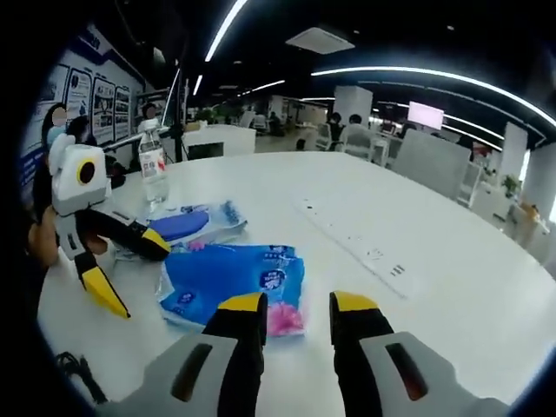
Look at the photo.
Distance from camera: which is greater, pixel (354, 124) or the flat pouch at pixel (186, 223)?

pixel (354, 124)

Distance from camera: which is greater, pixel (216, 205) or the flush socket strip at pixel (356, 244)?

pixel (216, 205)

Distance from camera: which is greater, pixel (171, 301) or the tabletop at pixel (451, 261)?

the tabletop at pixel (451, 261)

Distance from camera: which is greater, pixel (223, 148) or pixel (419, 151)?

pixel (223, 148)

